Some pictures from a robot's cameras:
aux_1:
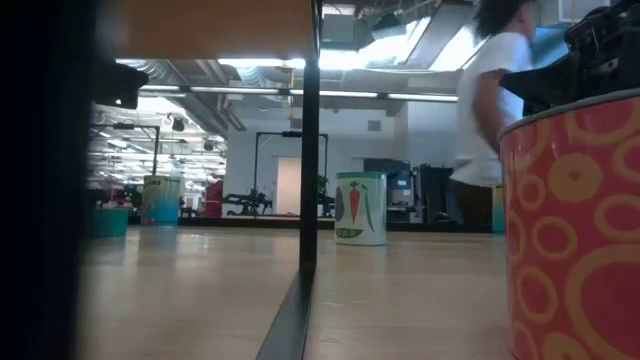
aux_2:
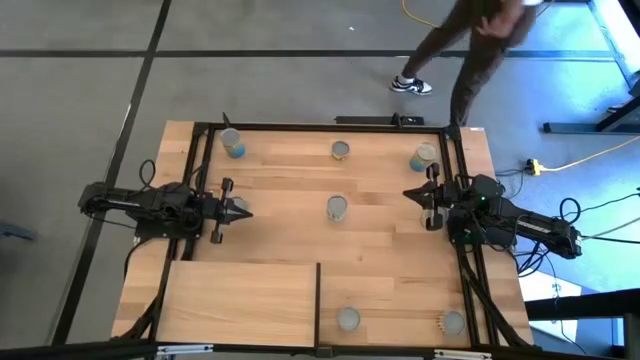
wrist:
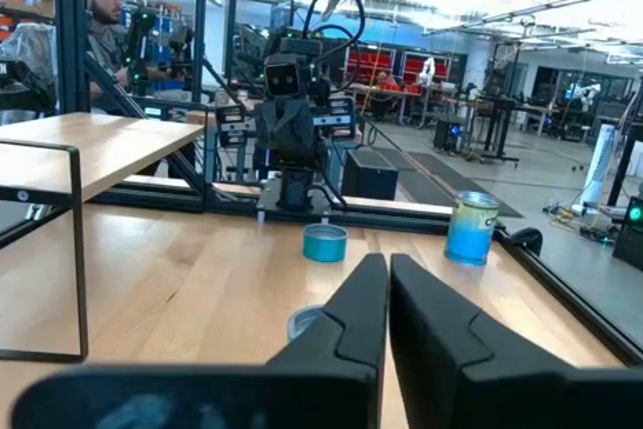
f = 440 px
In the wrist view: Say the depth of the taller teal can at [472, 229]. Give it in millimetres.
661 mm
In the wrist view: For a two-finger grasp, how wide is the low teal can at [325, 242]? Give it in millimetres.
60 mm
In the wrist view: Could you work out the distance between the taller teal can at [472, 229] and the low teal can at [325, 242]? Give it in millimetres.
224 mm
